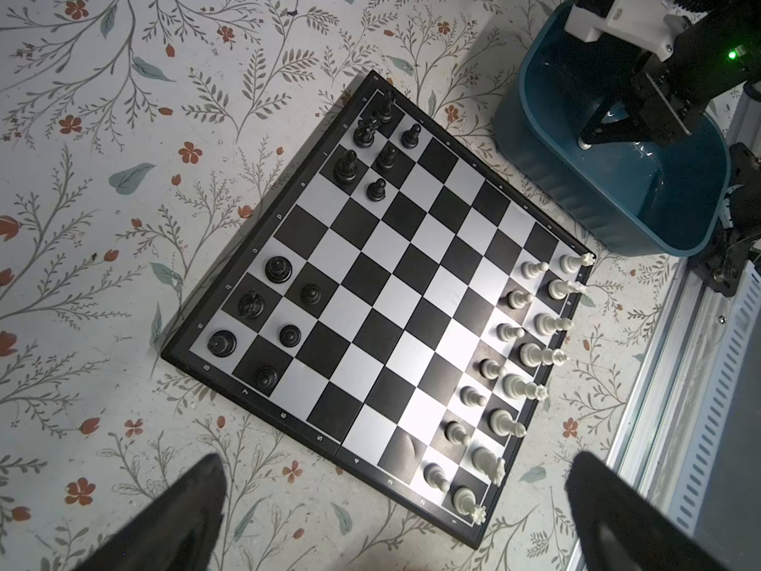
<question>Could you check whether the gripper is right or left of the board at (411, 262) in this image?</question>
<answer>left</answer>
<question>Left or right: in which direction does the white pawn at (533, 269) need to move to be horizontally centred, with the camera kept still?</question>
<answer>left</answer>
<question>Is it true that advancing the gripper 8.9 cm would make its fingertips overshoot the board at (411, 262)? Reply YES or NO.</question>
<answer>NO</answer>
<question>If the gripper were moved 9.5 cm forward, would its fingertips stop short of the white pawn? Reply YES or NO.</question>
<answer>YES</answer>
